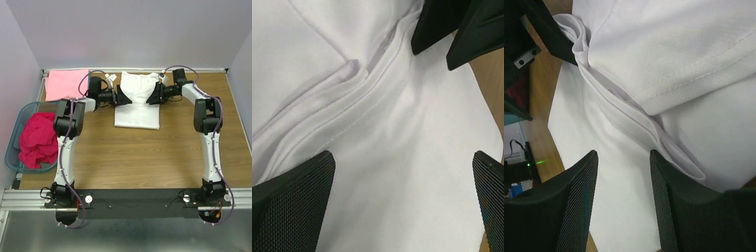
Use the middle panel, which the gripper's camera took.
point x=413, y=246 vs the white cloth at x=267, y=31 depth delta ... 50 mm
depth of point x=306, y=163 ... 127 mm
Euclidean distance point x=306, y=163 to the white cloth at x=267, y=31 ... 70 mm
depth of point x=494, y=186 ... 104 mm
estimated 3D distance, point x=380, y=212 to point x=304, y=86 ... 89 mm
